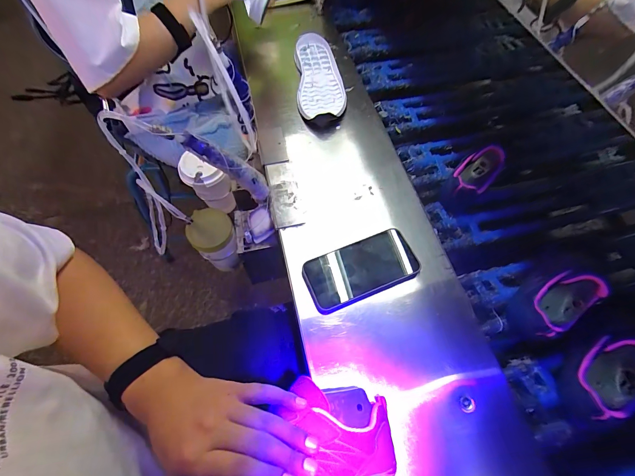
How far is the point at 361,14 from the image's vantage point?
0.933m

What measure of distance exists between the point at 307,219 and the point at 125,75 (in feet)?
1.115

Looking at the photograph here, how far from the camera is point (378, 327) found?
2.211 ft

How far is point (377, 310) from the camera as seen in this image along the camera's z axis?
661mm

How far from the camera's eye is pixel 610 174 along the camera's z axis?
59.5 cm

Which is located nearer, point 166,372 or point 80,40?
point 166,372

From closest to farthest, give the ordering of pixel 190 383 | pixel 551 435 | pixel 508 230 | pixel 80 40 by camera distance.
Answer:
pixel 190 383
pixel 551 435
pixel 80 40
pixel 508 230

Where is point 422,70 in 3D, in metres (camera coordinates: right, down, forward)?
(0.256, -0.410, 0.759)

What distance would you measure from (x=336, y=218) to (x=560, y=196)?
42.8cm

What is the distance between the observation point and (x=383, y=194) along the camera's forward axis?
1.745 ft

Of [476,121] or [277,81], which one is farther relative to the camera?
[277,81]

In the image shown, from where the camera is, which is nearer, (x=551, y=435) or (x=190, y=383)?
(x=190, y=383)

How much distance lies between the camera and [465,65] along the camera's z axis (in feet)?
2.540

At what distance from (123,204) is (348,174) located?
1.400 meters

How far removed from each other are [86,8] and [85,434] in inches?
20.74

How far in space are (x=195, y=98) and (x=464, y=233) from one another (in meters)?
0.646

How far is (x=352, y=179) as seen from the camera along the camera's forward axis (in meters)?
0.542

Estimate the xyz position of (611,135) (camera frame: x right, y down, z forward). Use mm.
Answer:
(644, -224, 679)

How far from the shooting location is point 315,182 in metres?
0.538

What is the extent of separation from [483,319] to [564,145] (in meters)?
0.463

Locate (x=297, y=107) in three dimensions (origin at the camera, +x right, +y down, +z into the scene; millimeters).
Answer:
(-40, -263, 625)

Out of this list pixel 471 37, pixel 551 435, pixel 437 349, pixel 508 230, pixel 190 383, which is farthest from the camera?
pixel 471 37

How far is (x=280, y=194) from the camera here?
0.526m
